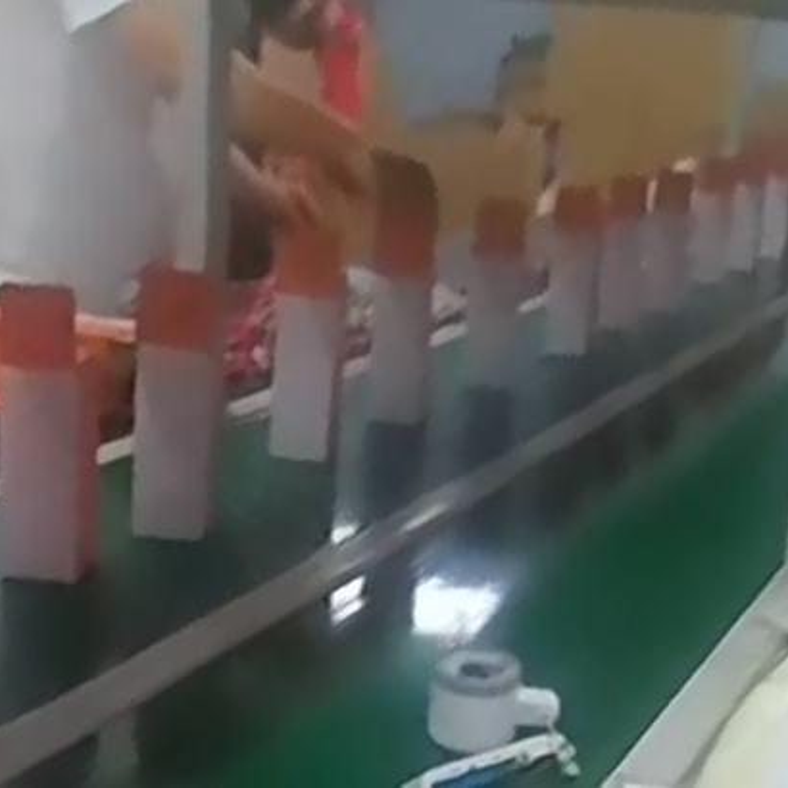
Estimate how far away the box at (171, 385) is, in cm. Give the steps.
Endpoints: (182, 270), (175, 540)
Physical span ≈ 23.1 cm
Span in the image = √((182 − 175)² + (540 − 270)²) = 270 px
Focal length ≈ 1390 px
Distance = focal length × physical span / span in the image = 1390 × 23.1 / 270 = 118.9 cm
